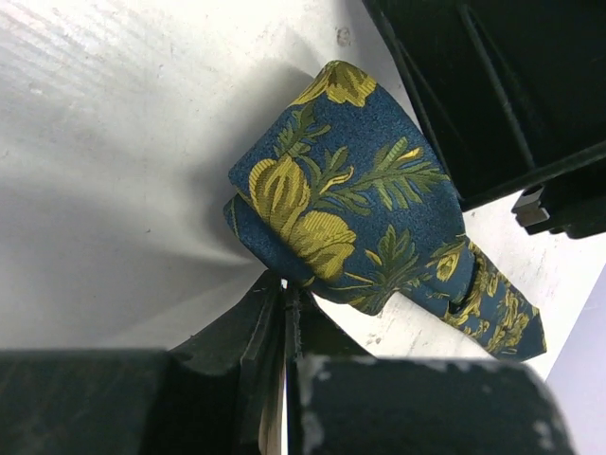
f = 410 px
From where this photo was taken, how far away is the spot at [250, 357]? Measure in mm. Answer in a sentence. Along the camera's viewing axis, the spot at [250, 357] is 73 millimetres out.
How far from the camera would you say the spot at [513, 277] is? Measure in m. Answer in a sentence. The spot at [513, 277] appears at a camera distance of 0.371 metres.
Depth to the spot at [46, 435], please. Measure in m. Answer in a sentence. The spot at [46, 435] is at a depth of 0.029 metres.
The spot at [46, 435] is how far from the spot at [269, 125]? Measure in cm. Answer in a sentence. The distance from the spot at [269, 125] to the spot at [46, 435] is 11.8 centimetres.
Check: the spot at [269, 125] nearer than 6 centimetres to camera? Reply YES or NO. NO
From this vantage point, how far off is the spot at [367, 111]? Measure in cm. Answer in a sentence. The distance from the camera to the spot at [367, 111] is 11.7 centimetres.
